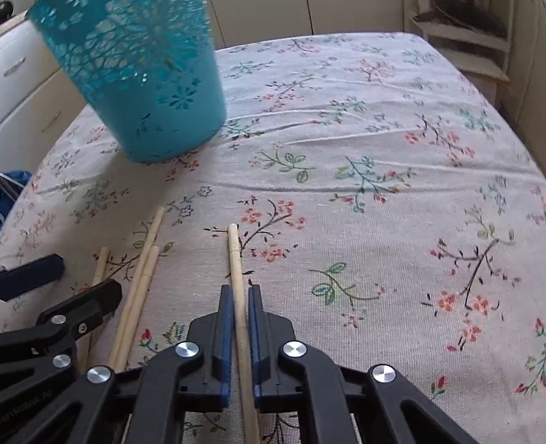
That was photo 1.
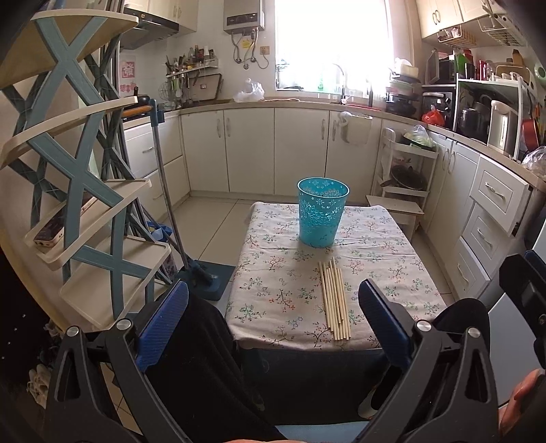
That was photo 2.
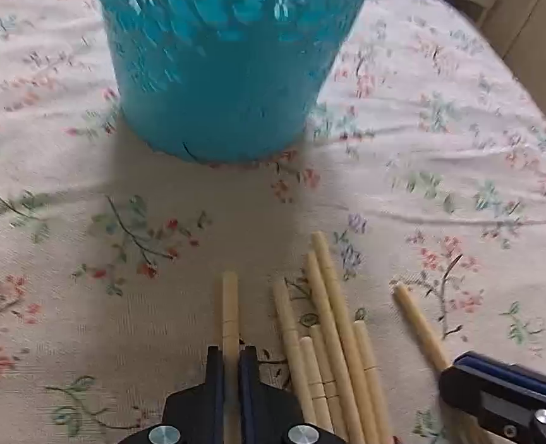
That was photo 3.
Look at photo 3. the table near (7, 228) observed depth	5.4 in
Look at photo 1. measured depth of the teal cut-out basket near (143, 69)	5.8 in
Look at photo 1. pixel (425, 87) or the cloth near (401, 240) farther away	pixel (425, 87)
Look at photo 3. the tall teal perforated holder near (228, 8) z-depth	4.3 in
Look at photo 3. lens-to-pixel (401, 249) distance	7.0 in
